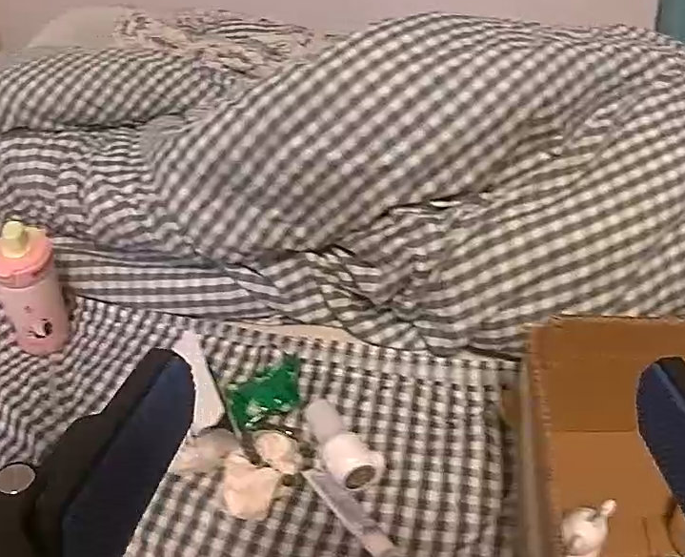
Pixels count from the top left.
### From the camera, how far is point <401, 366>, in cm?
around 62.8 cm

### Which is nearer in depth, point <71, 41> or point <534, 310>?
point <534, 310>

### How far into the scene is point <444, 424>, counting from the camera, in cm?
around 56.1 cm

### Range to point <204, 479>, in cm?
around 51.5 cm

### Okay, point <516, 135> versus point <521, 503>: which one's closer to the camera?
point <521, 503>

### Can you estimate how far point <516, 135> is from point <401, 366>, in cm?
around 27.1 cm

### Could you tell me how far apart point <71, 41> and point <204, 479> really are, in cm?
around 106.0 cm

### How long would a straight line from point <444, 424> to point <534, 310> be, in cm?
around 14.4 cm

